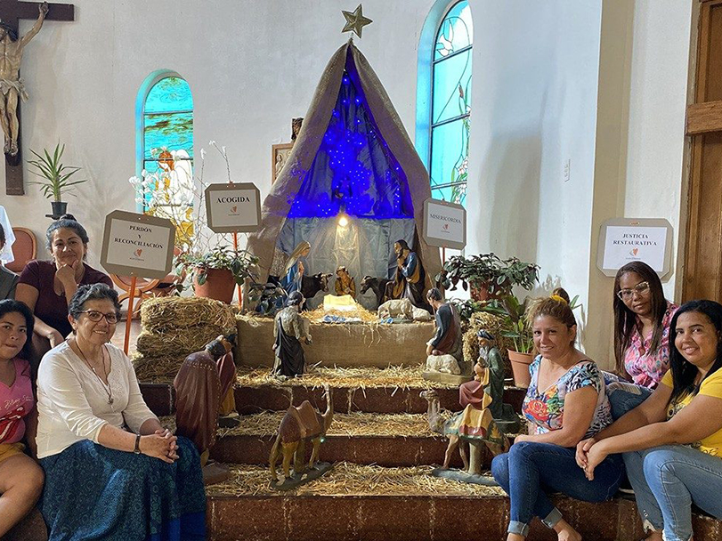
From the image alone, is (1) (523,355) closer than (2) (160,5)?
Yes

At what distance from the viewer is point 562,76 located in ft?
16.4

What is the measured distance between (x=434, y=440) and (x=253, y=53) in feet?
21.4

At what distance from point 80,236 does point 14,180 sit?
599cm

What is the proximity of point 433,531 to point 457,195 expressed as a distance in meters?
4.66

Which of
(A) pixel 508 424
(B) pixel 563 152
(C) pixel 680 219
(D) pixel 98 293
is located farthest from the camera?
(B) pixel 563 152

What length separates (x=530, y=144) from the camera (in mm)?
5565

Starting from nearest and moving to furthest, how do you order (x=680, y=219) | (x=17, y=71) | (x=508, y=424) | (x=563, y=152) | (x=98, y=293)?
(x=98, y=293) < (x=508, y=424) < (x=680, y=219) < (x=563, y=152) < (x=17, y=71)

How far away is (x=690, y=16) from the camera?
4045 mm

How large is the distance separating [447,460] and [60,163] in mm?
7242

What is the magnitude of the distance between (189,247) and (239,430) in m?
3.21

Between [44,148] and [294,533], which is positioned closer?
[294,533]

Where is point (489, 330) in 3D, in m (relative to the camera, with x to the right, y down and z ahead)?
(0.92, 0.43, 4.43)

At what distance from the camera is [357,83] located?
5.91 m

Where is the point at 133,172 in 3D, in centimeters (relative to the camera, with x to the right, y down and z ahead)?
(-323, -140, 854)

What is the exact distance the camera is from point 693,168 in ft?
13.4

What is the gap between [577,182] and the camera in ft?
15.6

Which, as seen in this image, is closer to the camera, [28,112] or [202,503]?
[202,503]

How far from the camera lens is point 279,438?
3.21 m

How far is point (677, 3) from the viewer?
4.13 m

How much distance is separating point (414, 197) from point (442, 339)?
1722mm

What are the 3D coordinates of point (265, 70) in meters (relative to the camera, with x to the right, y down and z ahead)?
(-1.33, -2.78, 8.42)

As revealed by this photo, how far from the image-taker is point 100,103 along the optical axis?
27.7 ft
